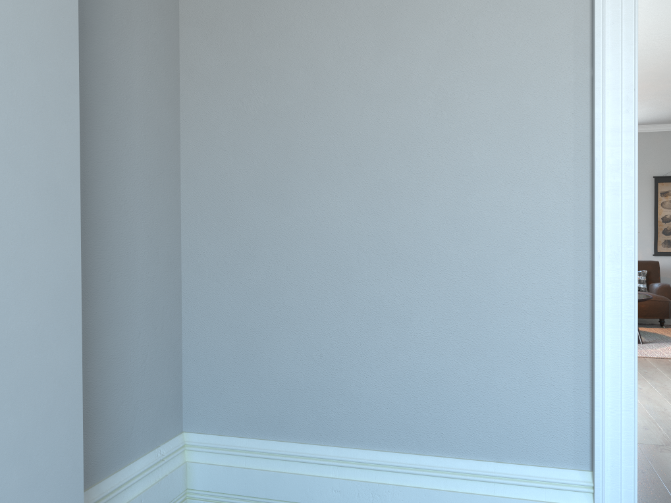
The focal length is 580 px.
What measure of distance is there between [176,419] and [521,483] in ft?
4.29

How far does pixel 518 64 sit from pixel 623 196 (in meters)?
0.56

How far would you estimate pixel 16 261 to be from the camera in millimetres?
1210

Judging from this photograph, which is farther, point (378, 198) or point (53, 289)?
point (378, 198)

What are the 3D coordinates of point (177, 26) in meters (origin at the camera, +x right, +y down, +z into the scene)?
(-0.63, -0.90, 2.32)

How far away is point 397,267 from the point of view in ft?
6.91

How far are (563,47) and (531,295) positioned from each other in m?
0.83

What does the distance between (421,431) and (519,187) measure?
926 millimetres

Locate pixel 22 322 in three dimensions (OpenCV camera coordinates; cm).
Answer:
(-66, 15, 122)

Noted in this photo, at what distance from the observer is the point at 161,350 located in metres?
2.22

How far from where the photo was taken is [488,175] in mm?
2013

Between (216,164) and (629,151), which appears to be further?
(216,164)

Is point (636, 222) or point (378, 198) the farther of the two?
point (378, 198)

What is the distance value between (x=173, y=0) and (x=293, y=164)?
82cm

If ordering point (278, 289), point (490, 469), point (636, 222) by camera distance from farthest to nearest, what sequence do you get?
point (278, 289), point (490, 469), point (636, 222)

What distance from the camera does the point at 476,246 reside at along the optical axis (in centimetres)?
203

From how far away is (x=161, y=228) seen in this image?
2.21m

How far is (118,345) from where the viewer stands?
6.46 ft

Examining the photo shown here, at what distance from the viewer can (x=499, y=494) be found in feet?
6.54

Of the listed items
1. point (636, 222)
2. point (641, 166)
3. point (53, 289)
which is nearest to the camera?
point (53, 289)

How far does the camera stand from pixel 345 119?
7.05 ft

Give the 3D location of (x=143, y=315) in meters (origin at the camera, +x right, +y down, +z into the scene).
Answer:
(-0.69, 0.23, 2.11)

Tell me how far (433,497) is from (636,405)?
2.44ft
